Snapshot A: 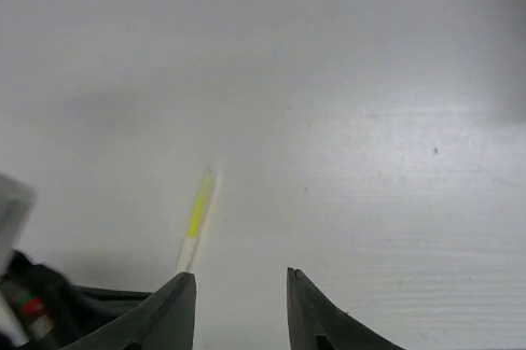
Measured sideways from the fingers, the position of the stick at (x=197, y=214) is 3.6 centimeters left.
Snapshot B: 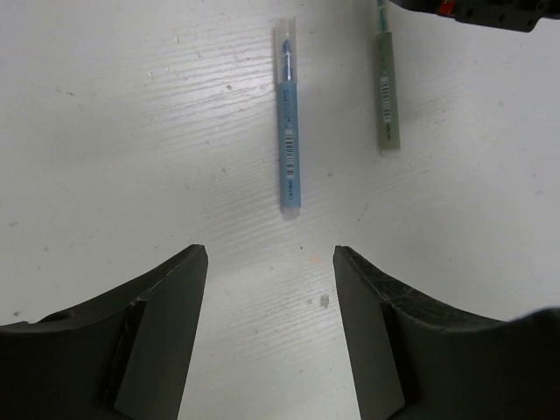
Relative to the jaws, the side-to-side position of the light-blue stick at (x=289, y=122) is 1.0 centimeters right.
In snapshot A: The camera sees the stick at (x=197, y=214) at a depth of 30.8 centimeters.
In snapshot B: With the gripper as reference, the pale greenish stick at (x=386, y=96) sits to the right.
